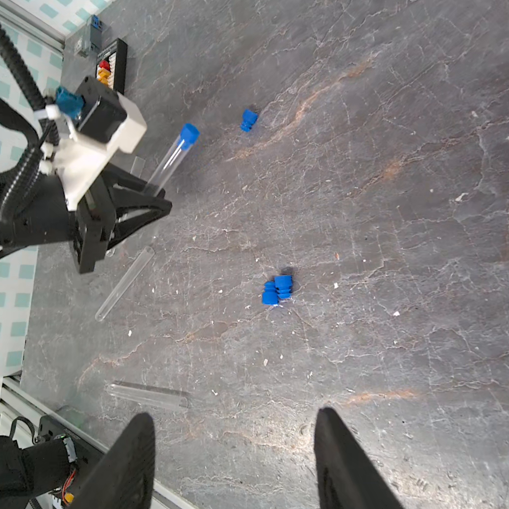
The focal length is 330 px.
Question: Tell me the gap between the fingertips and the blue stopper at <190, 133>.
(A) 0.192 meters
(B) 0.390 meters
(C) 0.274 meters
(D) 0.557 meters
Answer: C

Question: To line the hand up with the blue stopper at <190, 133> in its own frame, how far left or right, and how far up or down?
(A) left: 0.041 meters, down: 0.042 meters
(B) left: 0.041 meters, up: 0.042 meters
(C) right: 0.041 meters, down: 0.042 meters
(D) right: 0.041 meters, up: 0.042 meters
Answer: B

